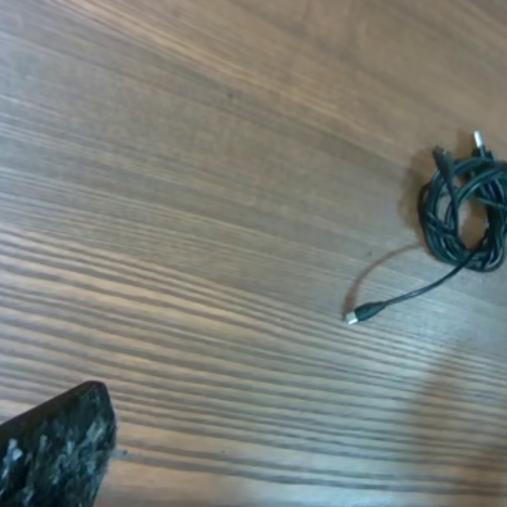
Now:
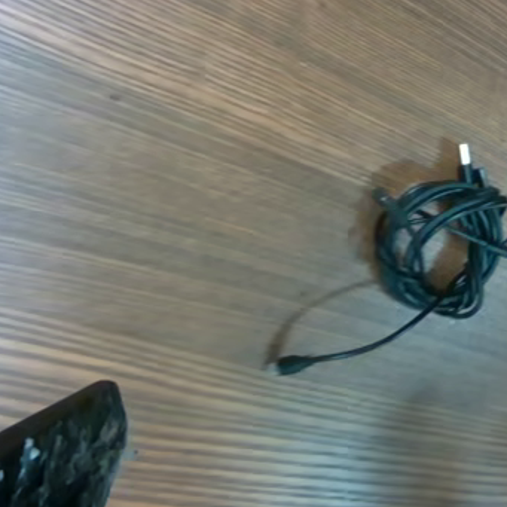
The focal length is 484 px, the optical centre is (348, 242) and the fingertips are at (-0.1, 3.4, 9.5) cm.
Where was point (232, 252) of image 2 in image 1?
[316, 218]
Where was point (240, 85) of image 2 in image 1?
[317, 88]
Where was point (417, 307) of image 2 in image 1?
[454, 262]
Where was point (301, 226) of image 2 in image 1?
[364, 197]
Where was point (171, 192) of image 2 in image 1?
[271, 169]
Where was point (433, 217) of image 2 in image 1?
[462, 186]
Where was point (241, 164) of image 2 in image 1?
[320, 148]
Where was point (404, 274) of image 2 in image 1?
[446, 230]
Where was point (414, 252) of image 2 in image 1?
[452, 211]
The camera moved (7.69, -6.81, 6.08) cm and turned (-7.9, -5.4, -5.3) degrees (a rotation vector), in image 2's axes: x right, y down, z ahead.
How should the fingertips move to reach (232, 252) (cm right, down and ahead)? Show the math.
Same point in image 1: (316, 218)
Lens distortion: small
Without the rotation = (316, 218) rotated by (7.9, 5.4, 5.3) degrees = (367, 150)
Shift in x = 367 − 232 = 135 px
Pixels from centre = 367 − 348 = 19 px
Depth = (focal length × move right − pixels from centre × move ahead) ÷ shift = (484 × 7.69 − 19 × 6.08) ÷ 135 = (3721.96 − 115.52) ÷ 135 = 3606.44 ÷ 135 = 26.7 cm
Right of the camera = (x − centre x) × depth ÷ focal length = (232 − 348) × 26.7 ÷ 484 = -6.4 cm
Down from the camera = (y − centre y) × depth ÷ focal length = (252 − 242) × 26.7 ÷ 484 = 0.6 cm
Offset = (right, down, depth) − fingertips = (-6.4, 0.6, 26.7) − (-0.1, 3.4, 9.5) = (-6.3, -2.8, 17.2) cm
Is that point where the fingertips would close? no
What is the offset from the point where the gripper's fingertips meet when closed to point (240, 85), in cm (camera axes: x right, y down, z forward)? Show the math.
Same point in image 1: (317, 88)
Lens distortion: small
Without the rotation = (317, 88) rotated by (7.9, 5.4, 5.3) degrees = (381, 11)
Shift in x = 381 − 240 = 141 px
Pixels from centre = 381 − 348 = 33 px
Depth = (focal length × move right − pixels from centre × move ahead) ÷ shift = (484 × 7.69 − 33 × 6.08) ÷ 141 = (3721.96 − 200.64) ÷ 141 = 3521.32 ÷ 141 = 25.0 cm
Right of the camera = (x − centre x) × depth ÷ focal length = (240 − 348) × 25.0 ÷ 484 = -5.6 cm
Down from the camera = (y − centre y) × depth ÷ focal length = (85 − 242) × 25.0 ÷ 484 = -8.1 cm
Offset = (right, down, depth) − fingertips = (-5.6, -8.1, 25.0) − (-0.1, 3.4, 9.5) = (-5.5, -11.5, 15.5) cm
Is that point where the fingertips would close? no
